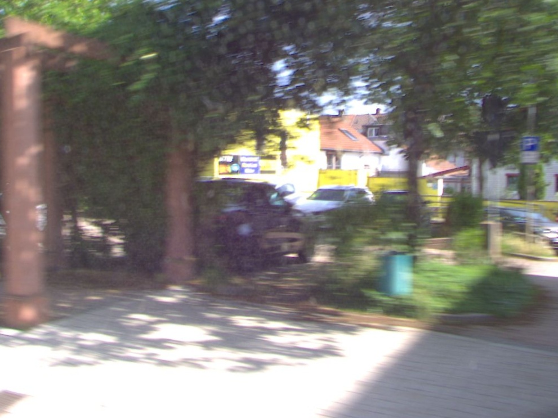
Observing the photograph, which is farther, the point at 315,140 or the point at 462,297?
the point at 315,140

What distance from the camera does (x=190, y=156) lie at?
294 inches

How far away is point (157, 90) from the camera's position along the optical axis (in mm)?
7048

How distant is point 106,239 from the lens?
27.6 feet

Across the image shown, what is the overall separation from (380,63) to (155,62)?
305 centimetres

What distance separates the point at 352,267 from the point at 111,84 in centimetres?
366

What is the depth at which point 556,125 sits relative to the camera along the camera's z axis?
17770 mm

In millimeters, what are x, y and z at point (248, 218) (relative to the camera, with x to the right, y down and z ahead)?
(-1139, 318, 20313)

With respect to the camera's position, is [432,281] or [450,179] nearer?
[432,281]

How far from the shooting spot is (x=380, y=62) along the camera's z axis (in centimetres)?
758

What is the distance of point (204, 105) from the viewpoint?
7166mm

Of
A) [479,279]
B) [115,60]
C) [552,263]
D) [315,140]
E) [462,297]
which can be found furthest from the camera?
[315,140]

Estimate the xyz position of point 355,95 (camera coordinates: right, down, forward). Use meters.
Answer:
(1.46, -2.10, 10.62)

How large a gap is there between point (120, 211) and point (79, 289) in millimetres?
1268

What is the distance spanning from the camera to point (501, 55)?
739cm

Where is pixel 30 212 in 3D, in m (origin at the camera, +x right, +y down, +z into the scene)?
(-4.16, 0.06, 9.15)

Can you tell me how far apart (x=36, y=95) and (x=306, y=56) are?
4.80m

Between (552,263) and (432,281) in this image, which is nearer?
(432,281)

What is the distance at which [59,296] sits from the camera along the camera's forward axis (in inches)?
277

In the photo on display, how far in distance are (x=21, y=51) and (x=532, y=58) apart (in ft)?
26.3

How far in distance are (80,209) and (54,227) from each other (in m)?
1.10

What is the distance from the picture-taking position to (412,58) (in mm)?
6966

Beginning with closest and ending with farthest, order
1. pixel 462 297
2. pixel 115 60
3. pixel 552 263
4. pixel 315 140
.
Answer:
pixel 115 60
pixel 462 297
pixel 552 263
pixel 315 140
